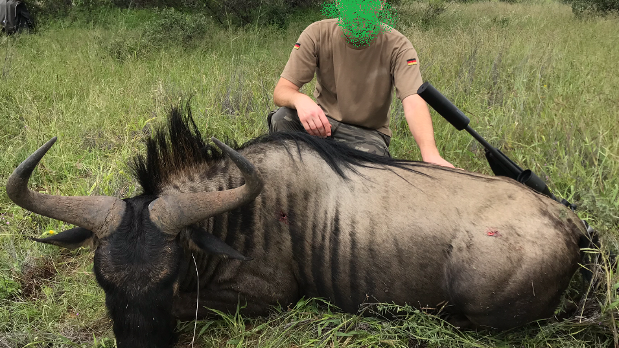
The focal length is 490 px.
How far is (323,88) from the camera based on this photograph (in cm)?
371

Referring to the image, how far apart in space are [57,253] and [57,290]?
0.39 metres

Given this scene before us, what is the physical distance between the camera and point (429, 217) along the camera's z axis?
2.34m

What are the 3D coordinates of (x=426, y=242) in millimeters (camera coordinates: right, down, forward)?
(558, 326, 2318)

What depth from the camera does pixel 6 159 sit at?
13.6 ft

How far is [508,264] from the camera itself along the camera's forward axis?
216 cm

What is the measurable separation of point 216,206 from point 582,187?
2432 millimetres

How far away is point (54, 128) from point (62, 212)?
2842 millimetres

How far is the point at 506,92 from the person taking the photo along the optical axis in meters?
4.67

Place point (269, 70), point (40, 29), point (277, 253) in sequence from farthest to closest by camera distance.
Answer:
point (40, 29) > point (269, 70) > point (277, 253)

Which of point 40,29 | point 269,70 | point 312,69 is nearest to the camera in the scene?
point 312,69

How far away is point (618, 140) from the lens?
3.45 metres

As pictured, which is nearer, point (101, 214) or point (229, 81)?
point (101, 214)

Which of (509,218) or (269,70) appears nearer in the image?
(509,218)

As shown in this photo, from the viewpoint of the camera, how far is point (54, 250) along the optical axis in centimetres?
322

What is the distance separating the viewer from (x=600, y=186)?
3222 millimetres

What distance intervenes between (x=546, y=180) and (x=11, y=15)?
10.5m

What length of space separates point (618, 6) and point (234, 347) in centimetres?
1161

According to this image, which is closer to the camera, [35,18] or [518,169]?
[518,169]

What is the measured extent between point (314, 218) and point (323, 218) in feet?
0.15

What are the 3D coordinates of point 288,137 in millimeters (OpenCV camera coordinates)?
(-113, -204, 2693)

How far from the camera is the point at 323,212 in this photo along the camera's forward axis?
251 cm

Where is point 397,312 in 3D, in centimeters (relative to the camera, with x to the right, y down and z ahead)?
(44, 69, 243)
